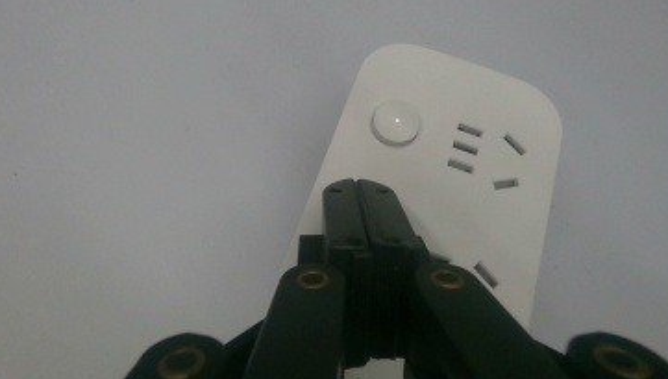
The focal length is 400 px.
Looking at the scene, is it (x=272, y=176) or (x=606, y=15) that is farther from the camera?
(x=606, y=15)

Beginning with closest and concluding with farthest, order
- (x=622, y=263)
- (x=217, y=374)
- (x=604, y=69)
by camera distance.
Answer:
1. (x=217, y=374)
2. (x=622, y=263)
3. (x=604, y=69)

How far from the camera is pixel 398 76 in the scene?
0.416 feet

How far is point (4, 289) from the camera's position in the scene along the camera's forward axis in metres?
0.122

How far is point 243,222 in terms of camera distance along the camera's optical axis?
13.9cm

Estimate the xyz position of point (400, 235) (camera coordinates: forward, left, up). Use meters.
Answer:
(0.076, -0.012, -0.009)

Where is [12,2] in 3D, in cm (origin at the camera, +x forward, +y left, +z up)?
(15.5, 13.2, 7.6)

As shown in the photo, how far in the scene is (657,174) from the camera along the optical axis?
0.547 ft

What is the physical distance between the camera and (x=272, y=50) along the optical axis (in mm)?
163

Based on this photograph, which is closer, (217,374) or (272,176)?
(217,374)

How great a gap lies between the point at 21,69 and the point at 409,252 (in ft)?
0.536

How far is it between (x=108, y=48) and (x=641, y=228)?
217 mm

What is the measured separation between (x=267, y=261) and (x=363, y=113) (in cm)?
5.8

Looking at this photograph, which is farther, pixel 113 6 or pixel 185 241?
pixel 113 6

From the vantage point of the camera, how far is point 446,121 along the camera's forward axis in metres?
0.123

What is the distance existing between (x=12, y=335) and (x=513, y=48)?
215 mm

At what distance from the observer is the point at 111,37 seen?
6.12 inches

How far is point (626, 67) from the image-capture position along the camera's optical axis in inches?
7.19

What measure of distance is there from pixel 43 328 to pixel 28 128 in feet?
0.236

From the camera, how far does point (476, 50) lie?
0.175 metres

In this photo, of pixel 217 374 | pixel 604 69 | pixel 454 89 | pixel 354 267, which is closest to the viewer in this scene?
pixel 217 374

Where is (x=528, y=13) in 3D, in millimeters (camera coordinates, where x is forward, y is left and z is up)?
(185, -87, 79)

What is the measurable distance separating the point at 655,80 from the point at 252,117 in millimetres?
174
